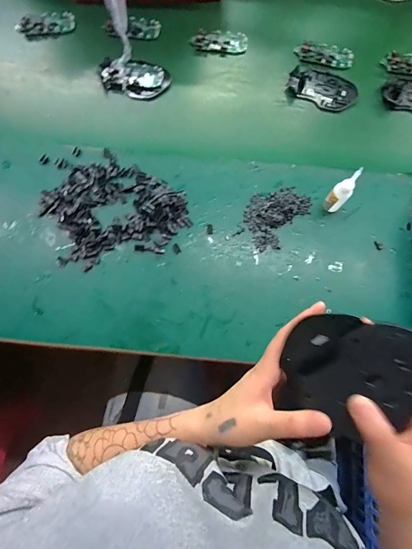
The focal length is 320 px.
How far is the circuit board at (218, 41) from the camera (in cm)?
57.2
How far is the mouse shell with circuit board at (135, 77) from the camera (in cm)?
54.0
